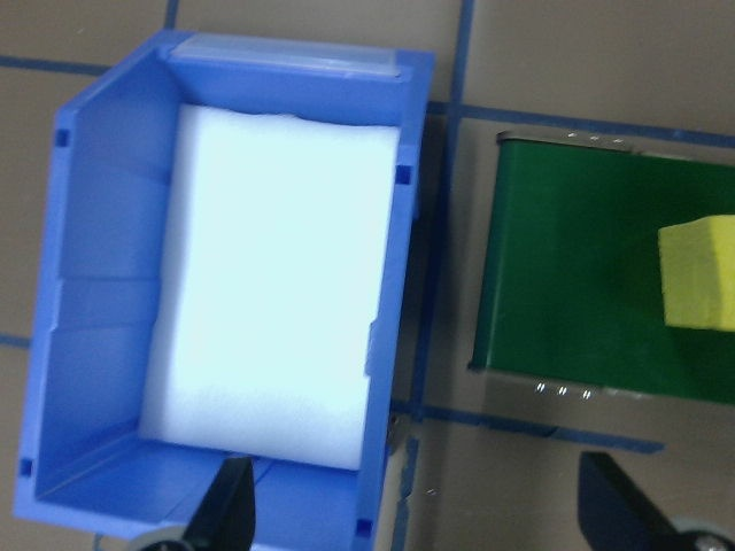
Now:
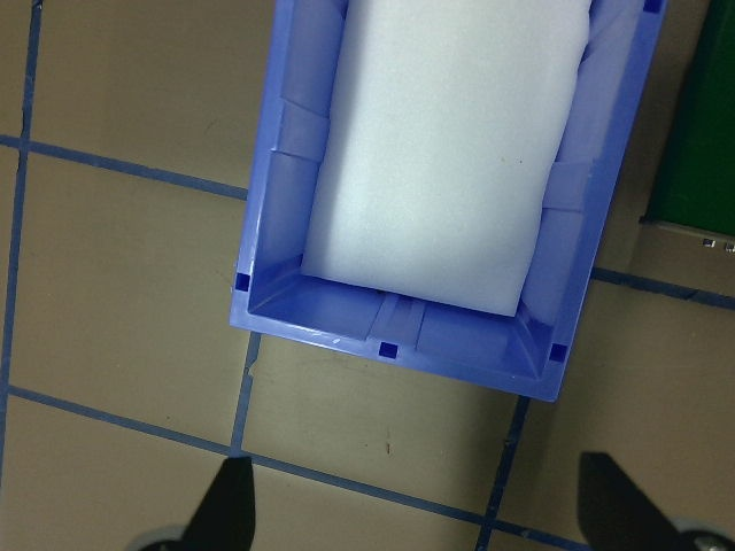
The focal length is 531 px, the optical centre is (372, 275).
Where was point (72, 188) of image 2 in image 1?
out of view
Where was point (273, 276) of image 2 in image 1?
[82, 451]
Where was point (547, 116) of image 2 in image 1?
[372, 264]
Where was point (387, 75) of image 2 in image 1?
[216, 233]
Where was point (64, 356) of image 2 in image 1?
out of view
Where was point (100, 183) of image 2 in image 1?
out of view
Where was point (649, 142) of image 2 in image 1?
[483, 280]
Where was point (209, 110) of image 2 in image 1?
hidden
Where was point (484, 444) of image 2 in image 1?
out of view
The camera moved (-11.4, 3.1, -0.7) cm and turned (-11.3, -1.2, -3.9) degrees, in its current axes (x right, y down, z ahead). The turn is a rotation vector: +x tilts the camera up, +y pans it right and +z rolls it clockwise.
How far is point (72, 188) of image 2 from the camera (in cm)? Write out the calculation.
Match in image 1: out of view, so can't triangulate
Estimated depth ≈ 47.6 cm
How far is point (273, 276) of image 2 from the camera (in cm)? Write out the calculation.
Match in image 1: (82, 451)
Lens distortion: small
Corrected for the turn = (82, 451) rotated by (11.3, 1.2, 3.9) degrees = (100, 321)
Parallax in x = 100 - 273 = -173 px
Pixels from centre = 100 - 372 = -272 px
Depth = (focal length · move right - pixels from centre · move ahead) / parallax = (531 · (-11.4) - (-272) · (-0.7)) / (-173) = (-6053.4 - 190.4) / (-173) = -6243.8 / (-173) = 36.1 cm
